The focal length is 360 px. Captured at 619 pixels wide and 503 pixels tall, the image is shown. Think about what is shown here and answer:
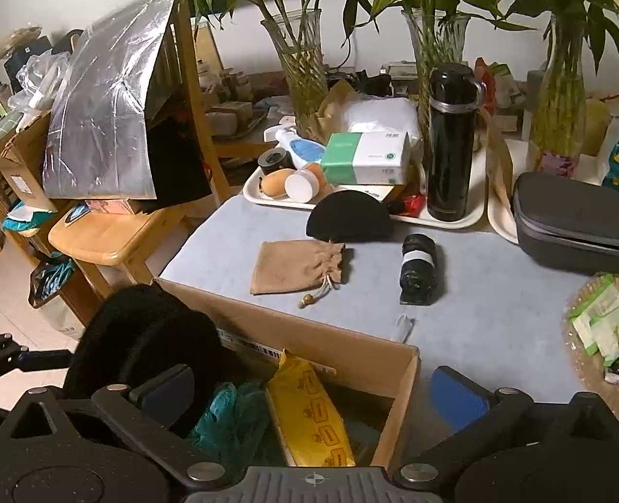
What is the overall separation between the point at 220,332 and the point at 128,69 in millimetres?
667

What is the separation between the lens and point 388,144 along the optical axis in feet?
1.795

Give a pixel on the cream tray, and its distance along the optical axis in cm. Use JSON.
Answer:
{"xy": [479, 215], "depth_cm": 51.7}

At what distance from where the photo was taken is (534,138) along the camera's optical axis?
53.8 centimetres

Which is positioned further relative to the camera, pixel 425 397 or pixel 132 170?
pixel 132 170

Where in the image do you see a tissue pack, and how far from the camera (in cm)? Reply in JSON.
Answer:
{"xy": [367, 159], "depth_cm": 54.0}

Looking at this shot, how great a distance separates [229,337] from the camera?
342 millimetres

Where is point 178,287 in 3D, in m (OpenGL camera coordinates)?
(-0.124, -0.032, -0.328)

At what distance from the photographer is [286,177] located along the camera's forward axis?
2.051 feet

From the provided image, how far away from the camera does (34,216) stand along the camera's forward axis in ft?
2.990

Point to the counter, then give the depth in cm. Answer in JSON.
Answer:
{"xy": [488, 312], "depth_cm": 41.7}

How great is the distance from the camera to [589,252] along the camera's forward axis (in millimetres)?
370

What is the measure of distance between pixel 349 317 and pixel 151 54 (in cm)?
66.1

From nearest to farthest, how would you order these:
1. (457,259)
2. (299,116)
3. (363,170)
(457,259) → (363,170) → (299,116)

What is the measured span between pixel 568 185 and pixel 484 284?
0.216 metres

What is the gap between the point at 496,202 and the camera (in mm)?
529

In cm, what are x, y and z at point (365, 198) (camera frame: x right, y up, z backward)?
(7.9, 7.6, -51.1)

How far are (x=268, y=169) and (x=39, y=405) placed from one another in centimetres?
63.1

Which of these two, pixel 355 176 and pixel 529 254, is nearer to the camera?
pixel 529 254

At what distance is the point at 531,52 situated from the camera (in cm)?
77.4
